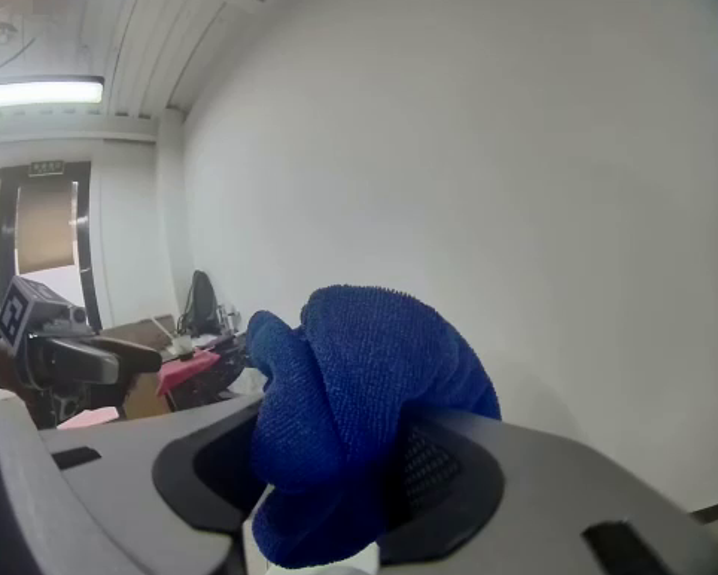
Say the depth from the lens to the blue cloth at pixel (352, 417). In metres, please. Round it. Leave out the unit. 0.07
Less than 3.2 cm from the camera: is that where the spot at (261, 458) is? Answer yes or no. no
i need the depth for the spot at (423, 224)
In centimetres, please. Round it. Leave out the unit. 54
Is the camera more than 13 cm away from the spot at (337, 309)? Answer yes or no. no
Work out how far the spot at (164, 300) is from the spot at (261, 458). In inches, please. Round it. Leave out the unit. 77
